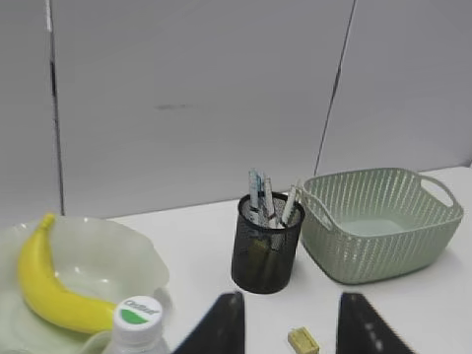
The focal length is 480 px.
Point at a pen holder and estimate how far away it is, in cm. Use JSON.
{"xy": [263, 256], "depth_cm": 56.2}
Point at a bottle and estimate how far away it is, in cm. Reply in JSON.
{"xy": [136, 348], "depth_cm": 31.2}
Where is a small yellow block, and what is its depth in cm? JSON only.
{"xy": [304, 345], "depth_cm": 51.7}
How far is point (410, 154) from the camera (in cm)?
90.3
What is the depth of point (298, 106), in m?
0.72
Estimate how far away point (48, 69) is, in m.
0.54
